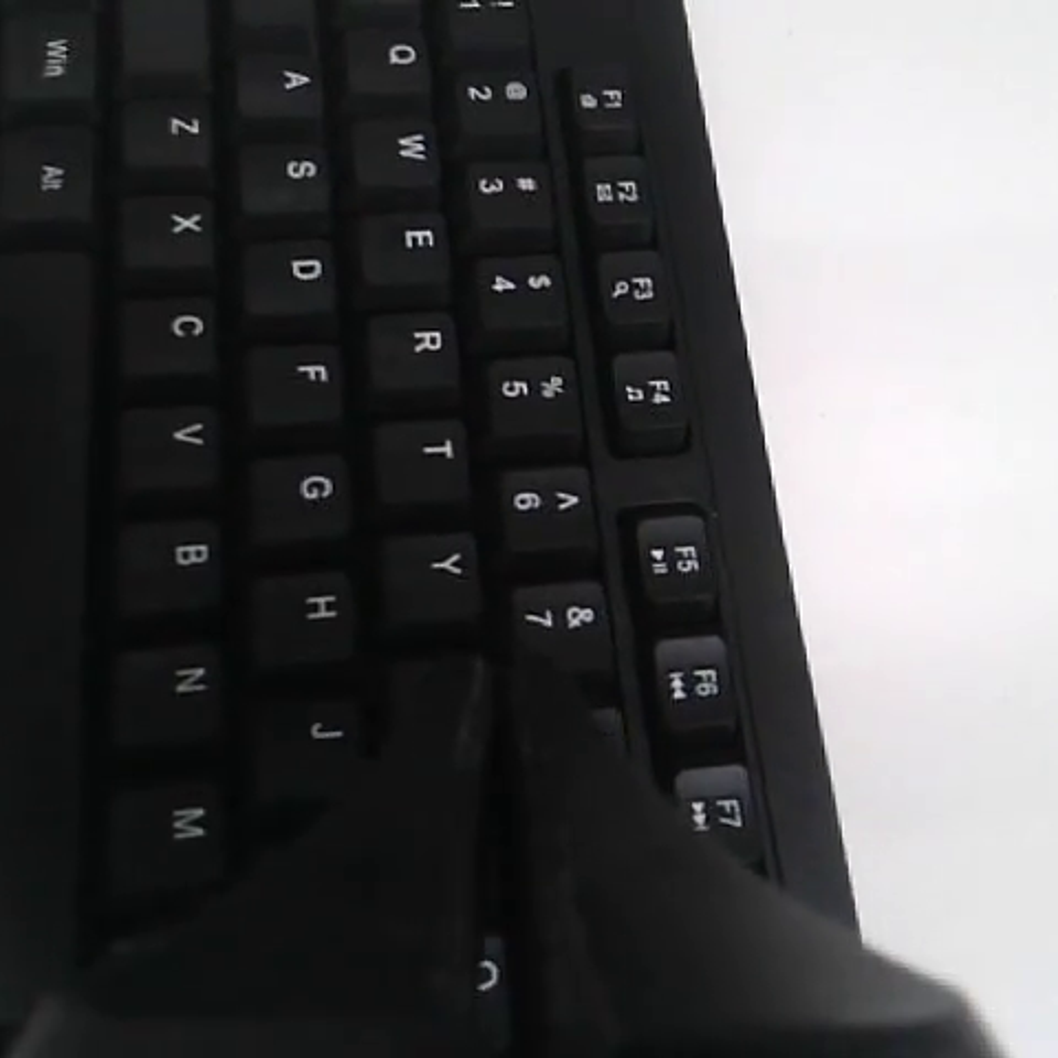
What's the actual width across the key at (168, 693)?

~1.5 cm.

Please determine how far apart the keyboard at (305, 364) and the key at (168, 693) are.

~5.5 cm.

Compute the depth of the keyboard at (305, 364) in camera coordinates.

~17.3 cm.

